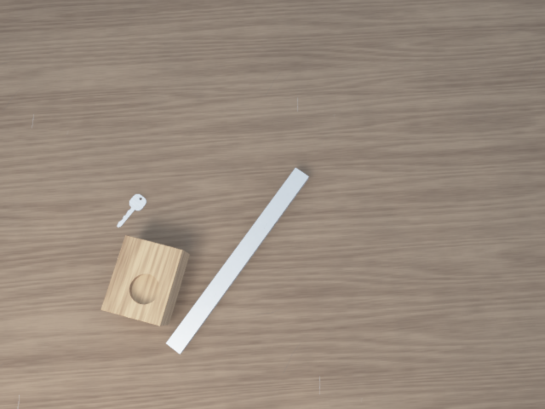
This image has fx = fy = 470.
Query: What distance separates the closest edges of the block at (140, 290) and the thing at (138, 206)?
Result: 2.7 centimeters
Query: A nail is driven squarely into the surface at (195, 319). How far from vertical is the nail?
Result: 0 deg
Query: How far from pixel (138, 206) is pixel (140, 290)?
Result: 11.6 centimeters
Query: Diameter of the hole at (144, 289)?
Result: 3.5 centimeters
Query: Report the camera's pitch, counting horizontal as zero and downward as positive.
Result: 77 deg
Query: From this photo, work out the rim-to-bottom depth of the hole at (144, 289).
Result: 0.9 centimeters
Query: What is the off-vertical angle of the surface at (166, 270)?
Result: 90 deg
